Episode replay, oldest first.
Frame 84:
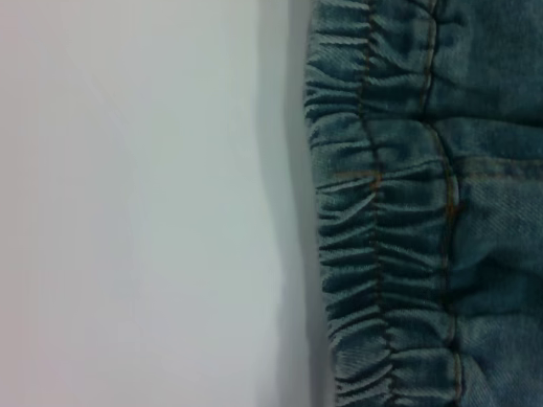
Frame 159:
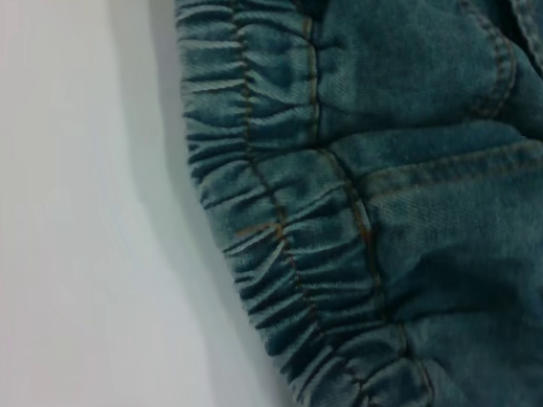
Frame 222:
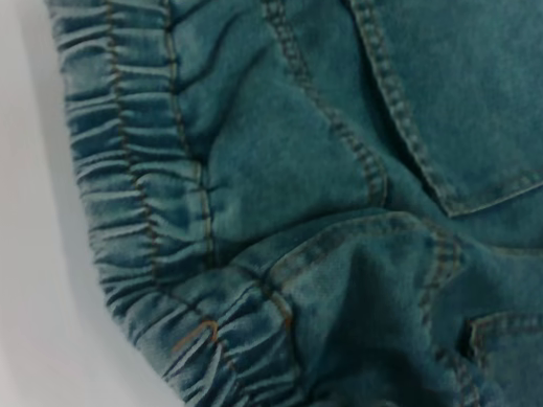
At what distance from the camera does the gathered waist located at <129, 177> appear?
8.7 inches from the camera.

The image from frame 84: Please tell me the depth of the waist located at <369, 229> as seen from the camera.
Estimated at 7.8 inches.

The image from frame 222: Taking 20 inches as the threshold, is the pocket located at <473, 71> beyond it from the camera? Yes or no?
no

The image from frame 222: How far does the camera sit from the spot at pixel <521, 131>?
11.7 inches, roughly.

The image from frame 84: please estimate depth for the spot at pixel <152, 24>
The spot at pixel <152, 24> sits about 7.3 inches away.

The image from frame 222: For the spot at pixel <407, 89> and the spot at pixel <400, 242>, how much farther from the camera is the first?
Looks like 1.6 inches.

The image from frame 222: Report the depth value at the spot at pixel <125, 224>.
That's 8.6 inches.

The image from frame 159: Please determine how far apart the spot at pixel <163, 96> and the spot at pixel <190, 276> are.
Straight line: 2.1 inches.

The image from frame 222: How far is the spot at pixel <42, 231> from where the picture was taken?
Somewhere near 8.5 inches.

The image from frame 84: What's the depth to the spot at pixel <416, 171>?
About 7.8 inches from the camera.

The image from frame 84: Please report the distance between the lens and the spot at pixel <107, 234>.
I'd estimate 7.0 inches.

